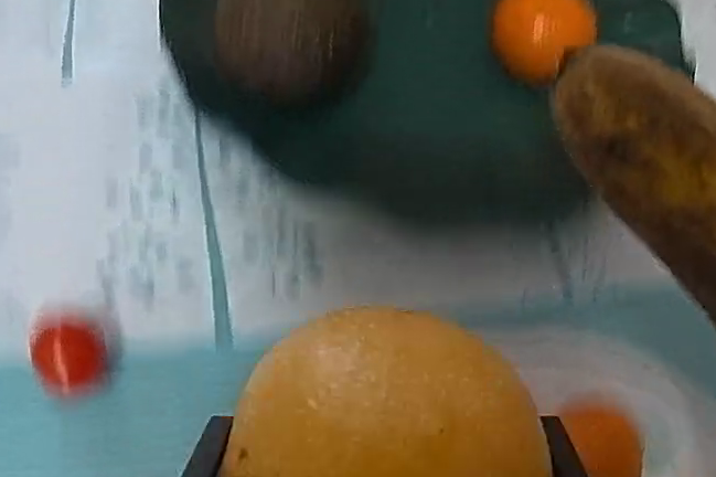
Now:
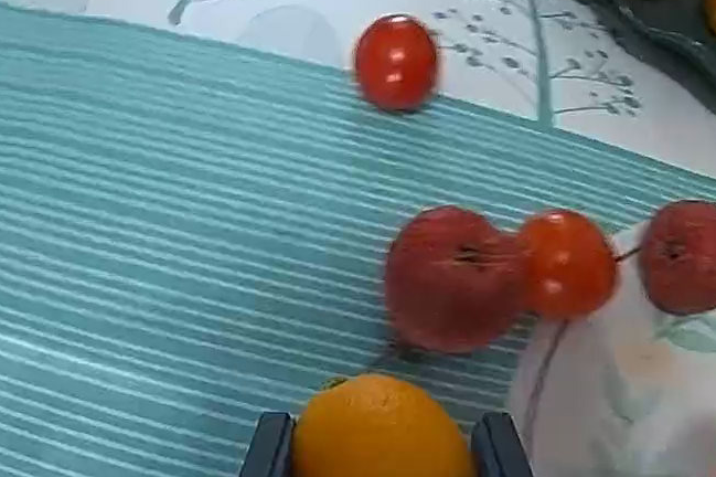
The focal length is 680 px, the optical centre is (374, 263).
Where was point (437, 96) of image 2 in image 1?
[121, 361]
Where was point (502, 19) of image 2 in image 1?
[174, 224]
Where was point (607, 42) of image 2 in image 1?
[283, 195]
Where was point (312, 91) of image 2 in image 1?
[18, 400]
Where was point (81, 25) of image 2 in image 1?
out of view
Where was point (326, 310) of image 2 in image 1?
out of view
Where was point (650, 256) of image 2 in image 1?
hidden
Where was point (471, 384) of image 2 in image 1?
out of view
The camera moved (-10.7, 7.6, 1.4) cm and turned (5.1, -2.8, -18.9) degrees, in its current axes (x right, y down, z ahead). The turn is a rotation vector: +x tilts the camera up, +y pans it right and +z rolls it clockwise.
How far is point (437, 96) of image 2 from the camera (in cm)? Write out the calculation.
Same point in image 1: (121, 361)
Lens distortion: too large to triangulate
Estimated depth ~ 21.3 cm
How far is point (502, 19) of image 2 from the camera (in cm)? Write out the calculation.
Same point in image 1: (174, 224)
Lens distortion: too large to triangulate
Estimated depth ~ 24.0 cm
